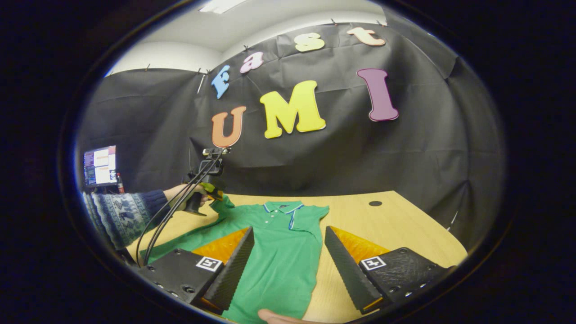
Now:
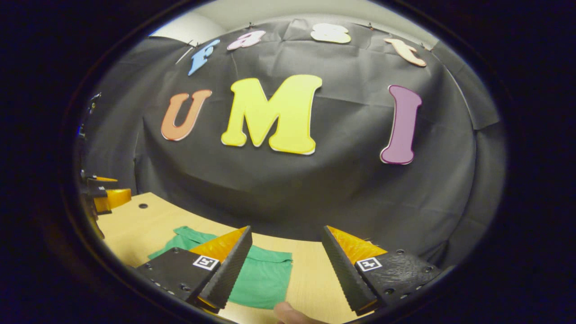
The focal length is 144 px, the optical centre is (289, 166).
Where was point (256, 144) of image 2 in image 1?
[289, 131]
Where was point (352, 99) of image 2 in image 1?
[338, 88]
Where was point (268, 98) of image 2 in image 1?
[287, 102]
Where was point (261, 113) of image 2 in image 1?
[286, 112]
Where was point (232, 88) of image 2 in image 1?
[261, 101]
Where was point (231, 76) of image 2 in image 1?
[256, 93]
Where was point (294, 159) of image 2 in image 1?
[315, 134]
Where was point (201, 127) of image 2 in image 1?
[246, 132]
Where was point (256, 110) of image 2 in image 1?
[283, 111]
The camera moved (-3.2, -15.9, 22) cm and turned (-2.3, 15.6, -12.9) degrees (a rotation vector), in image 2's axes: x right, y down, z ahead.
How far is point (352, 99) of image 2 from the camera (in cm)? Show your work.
In image 1: (338, 88)
Lens distortion: too large to triangulate
Depth by eye ≈ 38.9 cm
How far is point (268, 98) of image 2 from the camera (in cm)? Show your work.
In image 1: (287, 102)
Lens distortion: too large to triangulate
Depth by eye ≈ 44.8 cm
